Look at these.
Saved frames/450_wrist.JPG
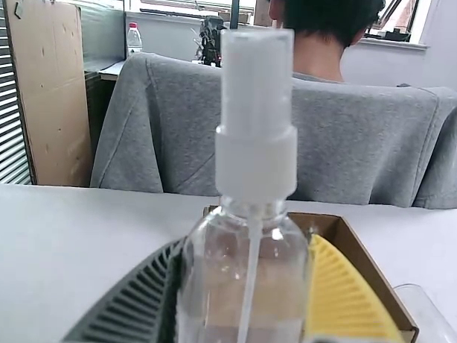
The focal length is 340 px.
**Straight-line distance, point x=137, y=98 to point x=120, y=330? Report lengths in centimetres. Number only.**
49.3

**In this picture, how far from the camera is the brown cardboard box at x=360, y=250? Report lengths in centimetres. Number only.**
36.7

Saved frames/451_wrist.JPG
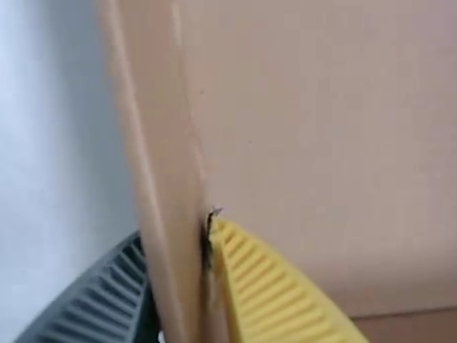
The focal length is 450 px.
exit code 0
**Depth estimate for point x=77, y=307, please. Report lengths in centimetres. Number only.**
9.4

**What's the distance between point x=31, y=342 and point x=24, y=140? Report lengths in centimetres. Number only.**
6.1

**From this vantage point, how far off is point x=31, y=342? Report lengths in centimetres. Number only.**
8.6

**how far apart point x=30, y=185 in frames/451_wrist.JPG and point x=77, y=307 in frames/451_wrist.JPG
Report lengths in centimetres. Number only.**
5.1

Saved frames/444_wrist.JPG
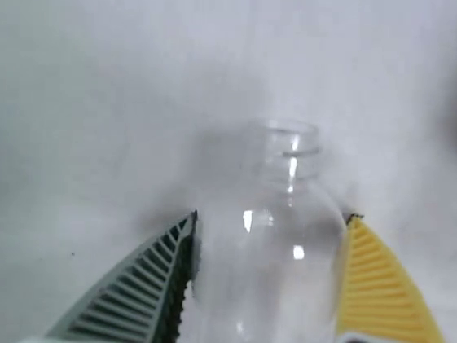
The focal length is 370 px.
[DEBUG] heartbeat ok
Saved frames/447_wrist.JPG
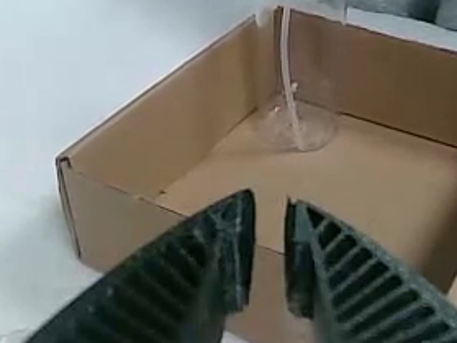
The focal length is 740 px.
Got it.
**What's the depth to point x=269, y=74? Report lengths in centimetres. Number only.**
38.1

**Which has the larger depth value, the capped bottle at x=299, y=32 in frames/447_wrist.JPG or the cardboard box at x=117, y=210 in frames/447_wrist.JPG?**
capped bottle

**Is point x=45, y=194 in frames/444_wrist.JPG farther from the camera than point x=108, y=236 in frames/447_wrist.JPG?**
no

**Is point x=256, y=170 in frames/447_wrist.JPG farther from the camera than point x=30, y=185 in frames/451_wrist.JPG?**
yes

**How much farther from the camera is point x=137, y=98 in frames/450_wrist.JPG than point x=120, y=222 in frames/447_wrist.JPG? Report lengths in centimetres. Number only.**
25.9

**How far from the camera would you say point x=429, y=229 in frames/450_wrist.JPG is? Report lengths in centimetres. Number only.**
53.3

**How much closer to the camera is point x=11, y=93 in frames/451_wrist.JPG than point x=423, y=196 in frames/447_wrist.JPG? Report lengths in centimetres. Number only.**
21.8

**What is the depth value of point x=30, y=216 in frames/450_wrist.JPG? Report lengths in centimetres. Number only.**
47.1

